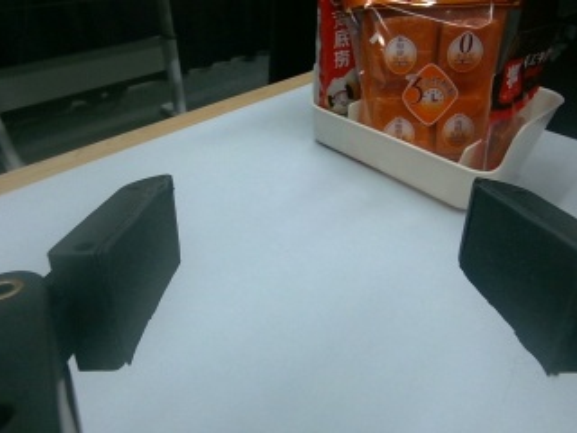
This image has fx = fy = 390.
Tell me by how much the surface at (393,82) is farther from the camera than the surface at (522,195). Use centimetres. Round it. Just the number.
31
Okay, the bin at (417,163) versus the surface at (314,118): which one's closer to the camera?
bin at (417,163)
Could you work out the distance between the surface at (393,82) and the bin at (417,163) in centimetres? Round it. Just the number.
9
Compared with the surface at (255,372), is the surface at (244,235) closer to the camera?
no
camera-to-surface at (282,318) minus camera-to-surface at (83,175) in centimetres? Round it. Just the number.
-13
